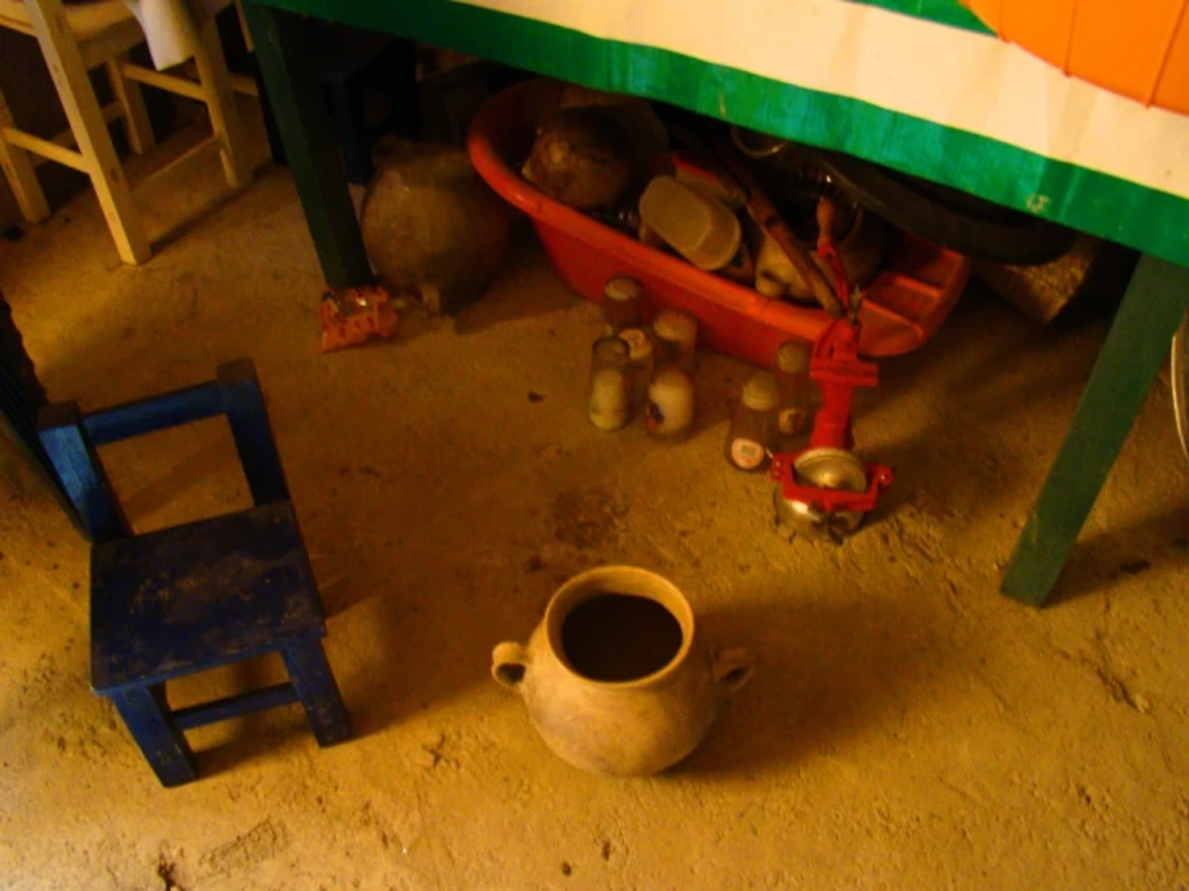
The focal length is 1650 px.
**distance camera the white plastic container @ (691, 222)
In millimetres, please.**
About 2311 millimetres.

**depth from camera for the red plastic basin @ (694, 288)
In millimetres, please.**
About 2314 millimetres.

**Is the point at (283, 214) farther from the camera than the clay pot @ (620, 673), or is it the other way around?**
The point at (283, 214).

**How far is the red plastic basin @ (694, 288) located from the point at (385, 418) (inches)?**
About 18.8 inches.

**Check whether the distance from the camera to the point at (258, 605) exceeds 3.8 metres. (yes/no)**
No.

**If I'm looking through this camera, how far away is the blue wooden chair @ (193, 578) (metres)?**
About 1.913 metres.

